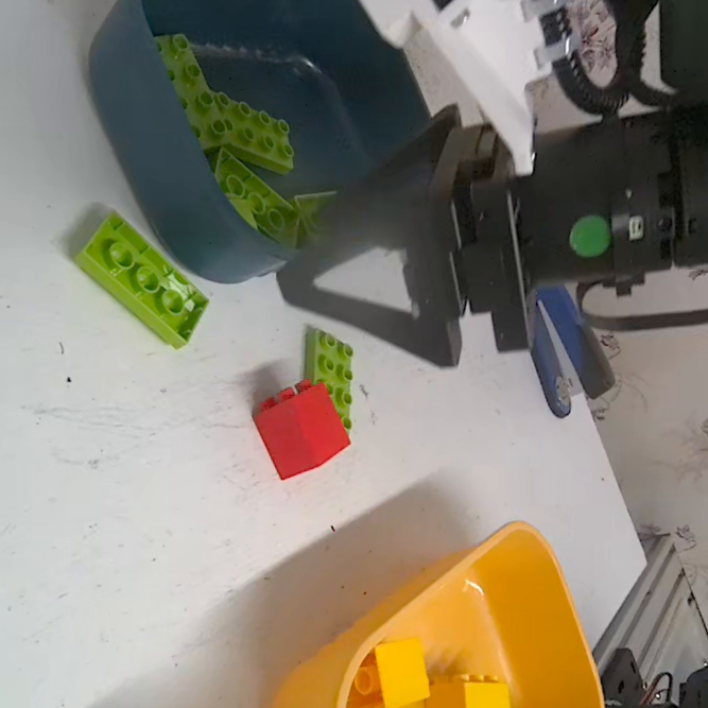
1. Suppose the green lego @ (117, 256) gets towed away from the red lego @ (300, 428). Which side of the green lego @ (117, 256) is at the back, right or left?
A. left B. right
B. right
2. If the red lego @ (300, 428) were knocked directly away from the green lego @ (117, 256), would it slide toward the right or left edge of the picture?
A. right B. left
A. right
